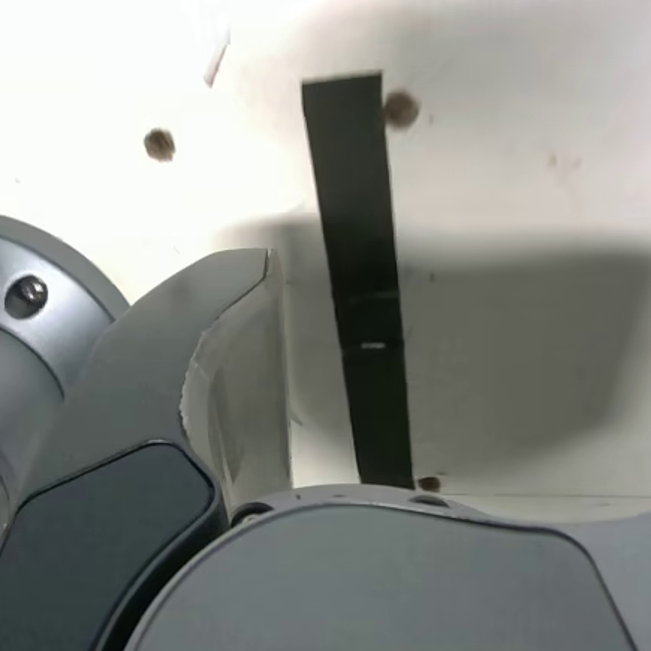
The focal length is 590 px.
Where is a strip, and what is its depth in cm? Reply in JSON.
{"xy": [362, 279], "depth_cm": 17.1}
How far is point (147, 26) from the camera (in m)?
0.142
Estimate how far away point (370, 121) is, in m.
0.147
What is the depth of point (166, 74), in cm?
14.8
